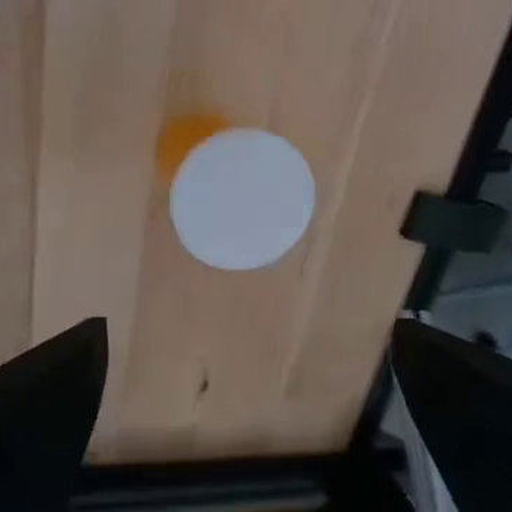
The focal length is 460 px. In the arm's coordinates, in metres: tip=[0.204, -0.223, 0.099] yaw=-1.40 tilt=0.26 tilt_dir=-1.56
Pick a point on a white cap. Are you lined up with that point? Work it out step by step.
White cap: at (242, 189)
Going straight down, the gripper lands at: (208, 265)
Error right in the image ≈ 0.011 m
Error up in the image ≈ 0.024 m
Image right, in the arm's axes = (cos(yaw), sin(yaw)) = (cos(-1.40), sin(-1.40)) = (0.170, -0.985)
Image up, in the arm's axes = (-sin(yaw), cos(yaw)) = (0.985, 0.170)
Move = error right × image right + error up × image up = 0.011 × (0.170, -0.985) + 0.024 × (0.985, 0.170) = (0.026, -0.007) m
New position = tip + move = (0.204, -0.223) + (0.026, -0.007) = (0.230, -0.230) m
Distance to move = √(0.026² + (-0.007)²) = 0.027 m
Lined up (within 0.02 m)? 0.027 ≥ 0.02, so no
